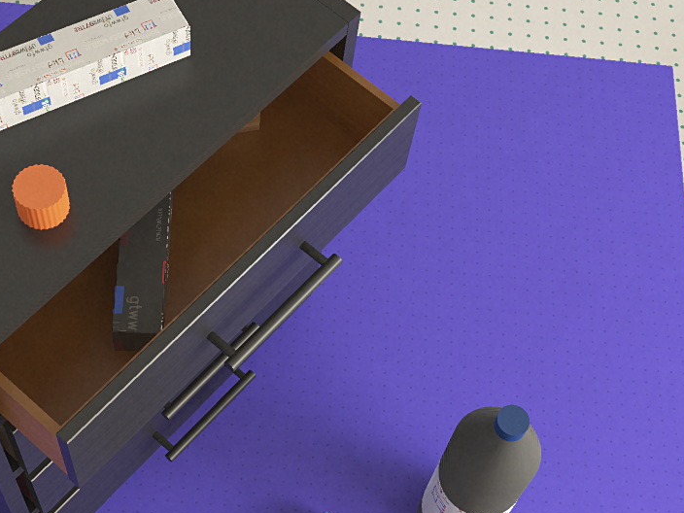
the surface at [6, 146] z-depth (inches) ... 40
3D distance between the cap at pixel [41, 196] and the bottle at pixel [480, 475] (inches) ... 20
farther target (the box at pixel [70, 63], the bottle at pixel [480, 475]) ... bottle
true distance the box at pixel [70, 63] to the surface at [36, 12] (inches) ... 4
depth to the cap at pixel [41, 196] (inches) ... 38
dist the surface at [569, 371] to the surface at [108, 165] (inches) ... 29
